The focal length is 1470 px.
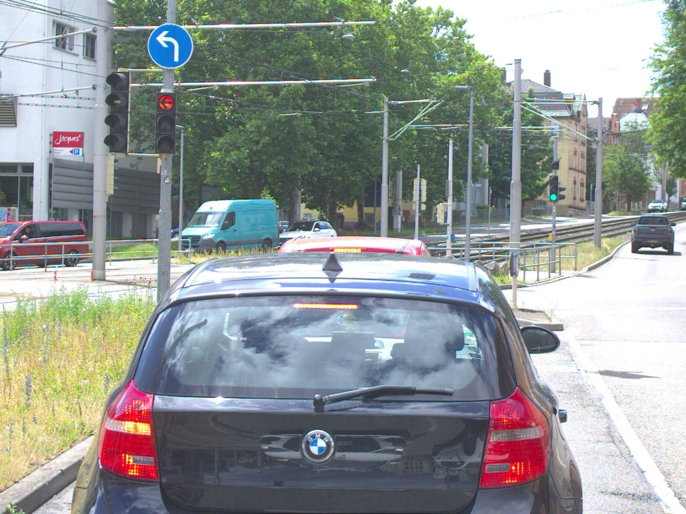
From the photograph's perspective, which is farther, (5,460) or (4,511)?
(5,460)

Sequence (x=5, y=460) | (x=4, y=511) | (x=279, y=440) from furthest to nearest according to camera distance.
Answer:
(x=5, y=460), (x=4, y=511), (x=279, y=440)

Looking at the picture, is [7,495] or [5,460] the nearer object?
[7,495]

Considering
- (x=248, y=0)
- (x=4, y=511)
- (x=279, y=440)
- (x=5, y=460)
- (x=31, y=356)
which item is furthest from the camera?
(x=248, y=0)

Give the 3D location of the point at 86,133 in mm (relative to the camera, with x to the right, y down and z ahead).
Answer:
(-12012, -5743, 68749)

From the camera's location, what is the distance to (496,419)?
439 cm

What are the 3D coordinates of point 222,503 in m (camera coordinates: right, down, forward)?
(-0.36, 0.74, 4.43)

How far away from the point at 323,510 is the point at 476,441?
530 millimetres

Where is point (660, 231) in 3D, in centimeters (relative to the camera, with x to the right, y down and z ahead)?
(1498, -122, 6922)

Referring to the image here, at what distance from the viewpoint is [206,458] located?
450 cm

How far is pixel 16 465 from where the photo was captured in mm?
8206

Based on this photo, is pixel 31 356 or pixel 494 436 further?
pixel 31 356

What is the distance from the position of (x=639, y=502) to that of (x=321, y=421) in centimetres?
471

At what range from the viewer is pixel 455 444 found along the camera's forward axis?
4477 mm

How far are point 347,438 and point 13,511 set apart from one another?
3.48 m

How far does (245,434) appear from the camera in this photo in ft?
14.3

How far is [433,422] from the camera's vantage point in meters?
4.43

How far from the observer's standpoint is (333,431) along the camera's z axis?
4320 millimetres

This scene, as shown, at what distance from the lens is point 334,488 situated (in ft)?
14.2

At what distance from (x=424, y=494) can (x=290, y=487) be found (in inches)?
15.7

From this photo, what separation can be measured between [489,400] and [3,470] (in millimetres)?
4359

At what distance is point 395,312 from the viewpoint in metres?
4.68

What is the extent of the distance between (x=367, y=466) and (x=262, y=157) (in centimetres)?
6645
